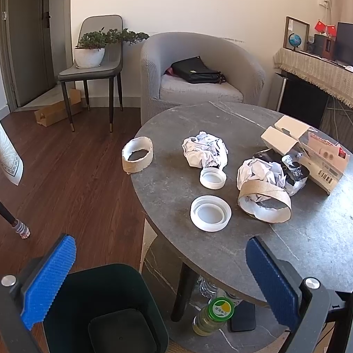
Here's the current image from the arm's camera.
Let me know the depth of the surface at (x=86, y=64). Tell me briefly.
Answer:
1.214 metres or so.
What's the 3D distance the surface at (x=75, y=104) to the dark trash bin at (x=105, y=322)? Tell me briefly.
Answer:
About 1.627 metres, straight-line.
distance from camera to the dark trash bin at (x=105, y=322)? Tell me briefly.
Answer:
Estimated at 0.506 metres.
